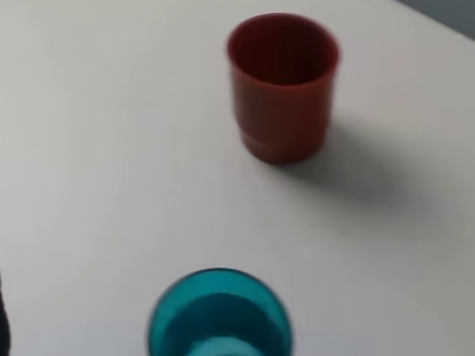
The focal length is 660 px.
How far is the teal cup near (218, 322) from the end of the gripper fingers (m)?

Around 0.261 meters, I'd say.

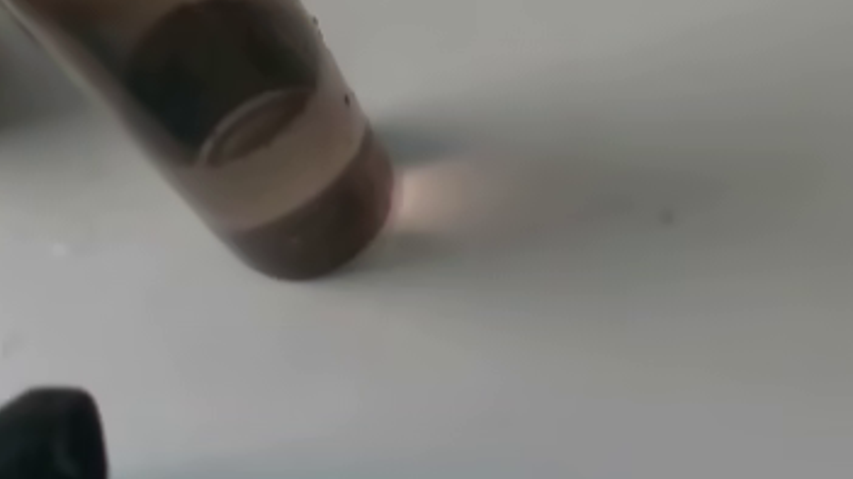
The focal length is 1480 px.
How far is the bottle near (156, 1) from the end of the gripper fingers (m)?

Around 0.294 meters, I'd say.

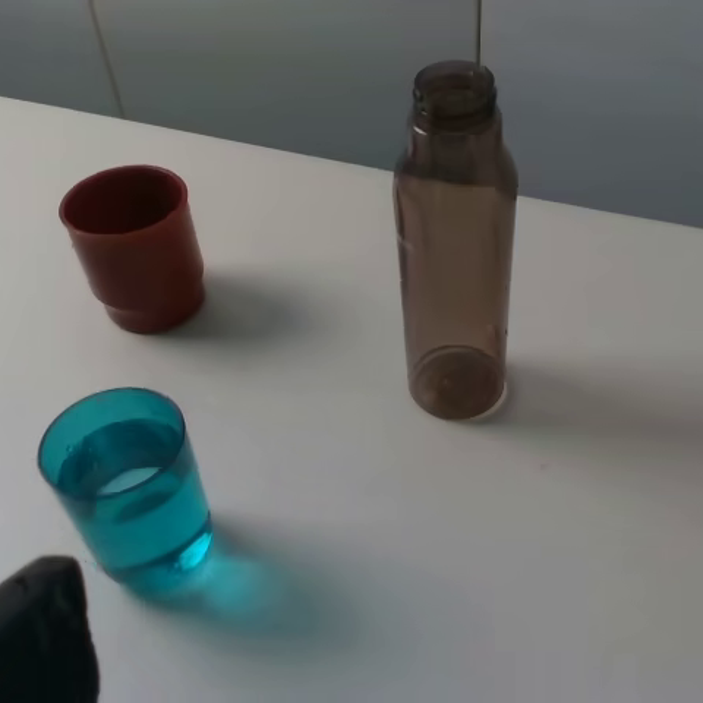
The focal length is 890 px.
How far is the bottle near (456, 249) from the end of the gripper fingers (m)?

Around 0.351 meters, I'd say.

